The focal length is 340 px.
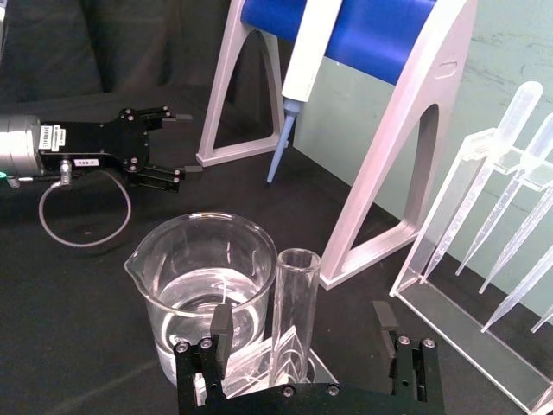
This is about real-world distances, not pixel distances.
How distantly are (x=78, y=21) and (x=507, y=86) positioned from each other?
769mm

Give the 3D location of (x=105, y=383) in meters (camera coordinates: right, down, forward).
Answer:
(-0.137, 0.141, 0.271)

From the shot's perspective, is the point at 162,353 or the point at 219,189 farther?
the point at 219,189

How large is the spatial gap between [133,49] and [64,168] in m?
0.495

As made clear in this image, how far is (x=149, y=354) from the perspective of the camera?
29.4 cm

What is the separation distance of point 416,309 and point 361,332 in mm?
70

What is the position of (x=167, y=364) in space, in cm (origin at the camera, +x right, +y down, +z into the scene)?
(-8.3, 11.9, 25.8)

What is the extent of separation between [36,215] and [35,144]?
5.60 inches

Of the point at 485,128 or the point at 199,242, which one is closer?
the point at 199,242

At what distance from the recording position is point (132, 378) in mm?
276

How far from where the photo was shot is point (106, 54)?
2.240ft

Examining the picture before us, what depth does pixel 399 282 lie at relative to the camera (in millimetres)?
356

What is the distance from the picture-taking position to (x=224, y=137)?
24.52 inches

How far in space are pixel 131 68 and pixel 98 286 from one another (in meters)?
0.555

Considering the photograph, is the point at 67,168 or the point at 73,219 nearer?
the point at 67,168

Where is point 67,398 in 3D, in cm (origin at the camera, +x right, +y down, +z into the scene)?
(-16.1, 14.7, 26.0)

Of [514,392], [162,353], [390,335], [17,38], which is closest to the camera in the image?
[390,335]

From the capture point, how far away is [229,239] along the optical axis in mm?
268

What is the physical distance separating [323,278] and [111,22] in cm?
64.3

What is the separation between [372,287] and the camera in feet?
1.207

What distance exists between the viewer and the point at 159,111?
0.390m

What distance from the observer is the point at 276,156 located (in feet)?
1.283

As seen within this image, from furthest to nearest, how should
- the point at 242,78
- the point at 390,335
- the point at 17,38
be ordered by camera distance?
the point at 242,78 → the point at 17,38 → the point at 390,335
